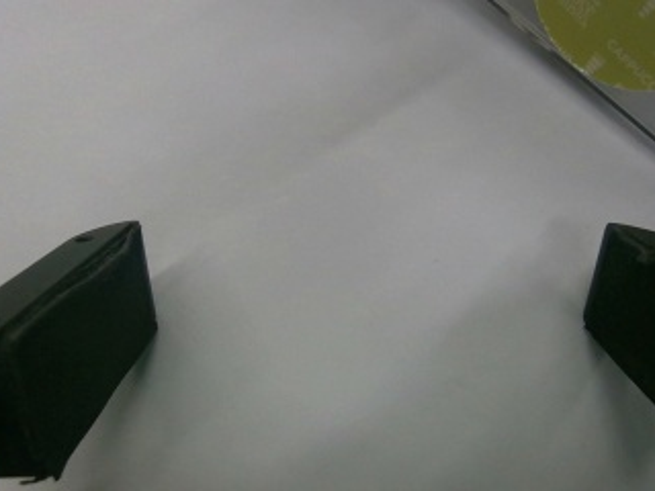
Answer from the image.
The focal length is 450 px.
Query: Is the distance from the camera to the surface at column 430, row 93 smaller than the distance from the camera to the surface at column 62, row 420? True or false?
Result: False
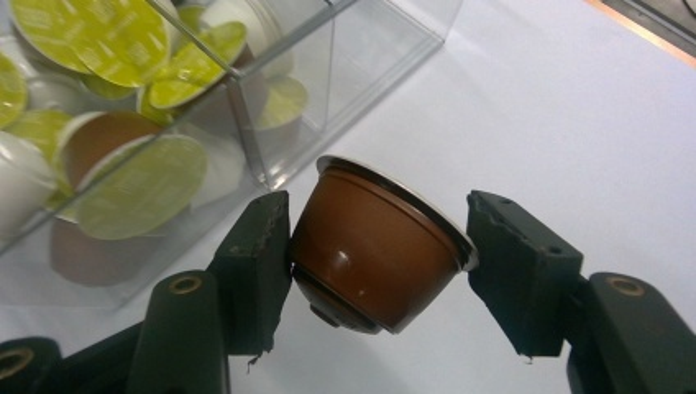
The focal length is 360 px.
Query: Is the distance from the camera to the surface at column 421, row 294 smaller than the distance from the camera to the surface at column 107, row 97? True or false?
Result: True
